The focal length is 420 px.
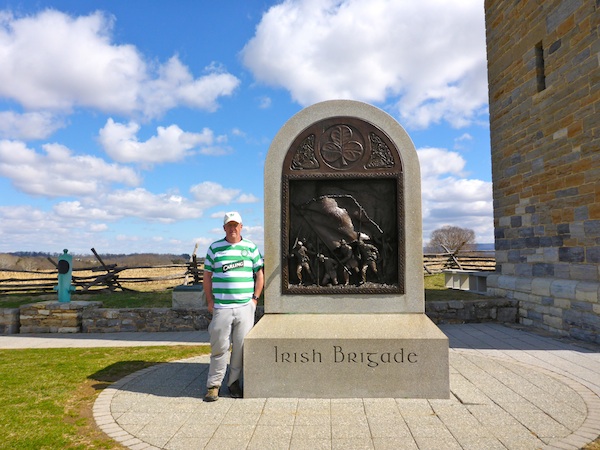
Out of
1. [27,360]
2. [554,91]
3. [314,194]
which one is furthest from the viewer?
[554,91]

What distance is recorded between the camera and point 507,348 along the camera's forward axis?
6.52 m

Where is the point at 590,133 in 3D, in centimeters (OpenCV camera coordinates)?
(492, -155, 711)

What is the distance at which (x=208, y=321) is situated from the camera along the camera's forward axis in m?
8.99

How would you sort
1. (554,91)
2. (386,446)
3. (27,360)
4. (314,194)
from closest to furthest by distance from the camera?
(386,446), (314,194), (27,360), (554,91)

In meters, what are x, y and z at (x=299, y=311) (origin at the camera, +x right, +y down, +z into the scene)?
(-0.01, 0.97, 4.73)

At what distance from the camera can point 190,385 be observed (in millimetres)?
4633

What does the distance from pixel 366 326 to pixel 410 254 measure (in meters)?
0.95

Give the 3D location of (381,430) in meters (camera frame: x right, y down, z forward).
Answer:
(0.65, 1.64, 3.36)

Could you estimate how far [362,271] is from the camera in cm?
471

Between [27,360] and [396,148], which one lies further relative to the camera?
[27,360]

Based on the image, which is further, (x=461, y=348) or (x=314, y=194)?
(x=461, y=348)

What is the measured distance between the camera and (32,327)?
30.1 feet

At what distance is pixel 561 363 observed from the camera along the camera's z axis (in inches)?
219

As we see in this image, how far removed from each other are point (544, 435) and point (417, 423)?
3.10ft

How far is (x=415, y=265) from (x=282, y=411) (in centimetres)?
208

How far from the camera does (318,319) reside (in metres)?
4.58

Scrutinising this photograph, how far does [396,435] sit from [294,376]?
3.95 ft

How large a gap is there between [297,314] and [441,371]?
1.60m

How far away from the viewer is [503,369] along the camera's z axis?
16.7 feet

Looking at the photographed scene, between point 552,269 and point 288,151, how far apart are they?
6.22 meters

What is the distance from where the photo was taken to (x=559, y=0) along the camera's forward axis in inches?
309

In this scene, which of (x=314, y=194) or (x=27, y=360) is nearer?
(x=314, y=194)
